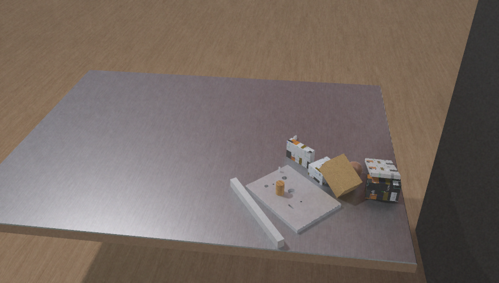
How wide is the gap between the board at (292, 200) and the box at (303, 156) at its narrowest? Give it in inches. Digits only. 1.3
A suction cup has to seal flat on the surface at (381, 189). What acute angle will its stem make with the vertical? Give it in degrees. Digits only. 90
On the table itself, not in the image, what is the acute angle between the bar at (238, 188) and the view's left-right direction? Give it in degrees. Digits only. 63
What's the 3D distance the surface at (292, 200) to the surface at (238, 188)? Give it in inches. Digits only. 5.1
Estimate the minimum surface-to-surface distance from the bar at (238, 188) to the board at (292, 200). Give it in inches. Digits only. 0.4
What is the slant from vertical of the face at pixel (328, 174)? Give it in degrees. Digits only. 0
